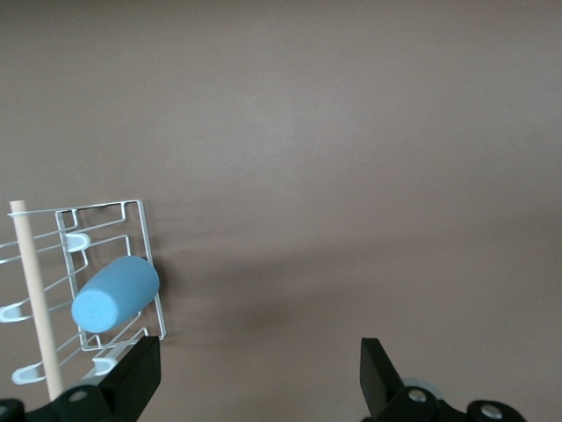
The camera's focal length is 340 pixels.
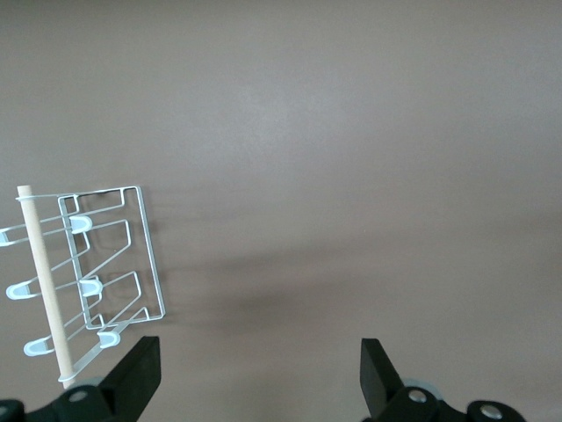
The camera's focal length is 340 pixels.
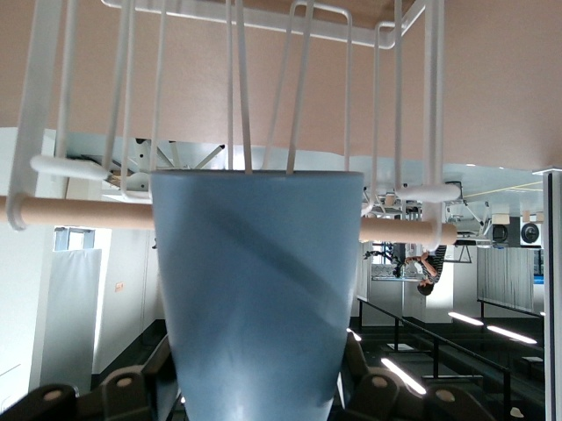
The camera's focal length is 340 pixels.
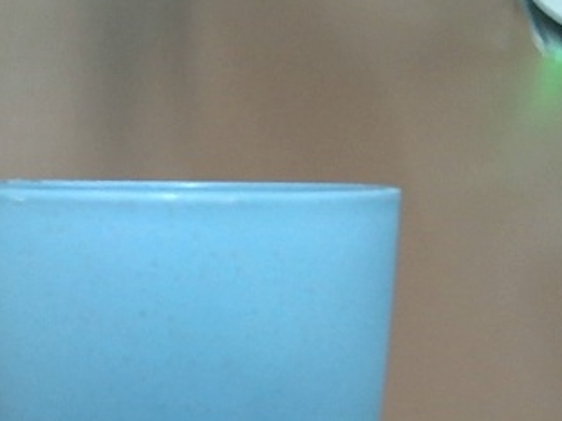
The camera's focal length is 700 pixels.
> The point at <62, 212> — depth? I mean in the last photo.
102 mm
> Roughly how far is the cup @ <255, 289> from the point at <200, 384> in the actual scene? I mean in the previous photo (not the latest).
46 mm
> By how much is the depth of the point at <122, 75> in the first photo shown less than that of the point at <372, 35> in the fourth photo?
229 mm
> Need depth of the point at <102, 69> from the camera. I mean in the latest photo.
599 mm
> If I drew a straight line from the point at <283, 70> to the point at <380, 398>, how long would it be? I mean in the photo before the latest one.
301 mm
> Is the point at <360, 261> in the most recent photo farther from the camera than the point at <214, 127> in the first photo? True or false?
false
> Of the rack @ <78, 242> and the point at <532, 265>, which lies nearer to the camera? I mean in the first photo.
the rack @ <78, 242>
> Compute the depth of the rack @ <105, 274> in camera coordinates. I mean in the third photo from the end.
570 mm
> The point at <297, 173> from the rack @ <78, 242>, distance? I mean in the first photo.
307 mm
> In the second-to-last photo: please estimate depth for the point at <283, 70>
330 mm
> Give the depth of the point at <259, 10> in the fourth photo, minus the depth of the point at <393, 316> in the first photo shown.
163 mm
